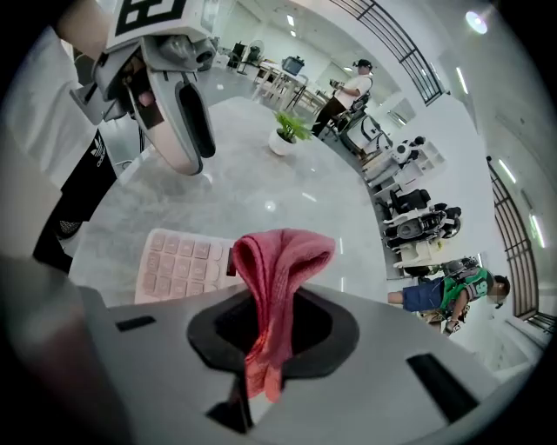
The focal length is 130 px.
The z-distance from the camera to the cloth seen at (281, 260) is 3.6 inches.
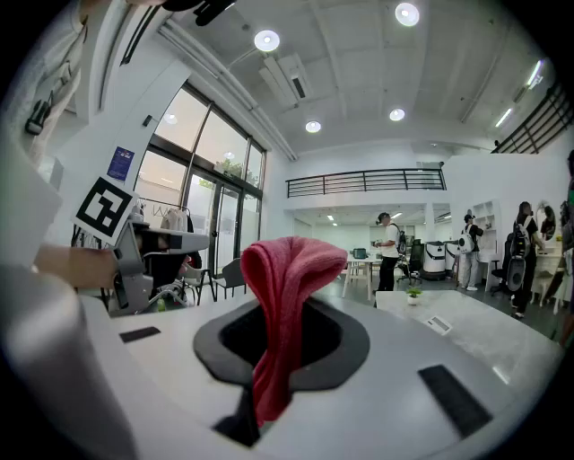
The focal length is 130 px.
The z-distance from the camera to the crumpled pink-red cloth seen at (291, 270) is 3.4 inches.
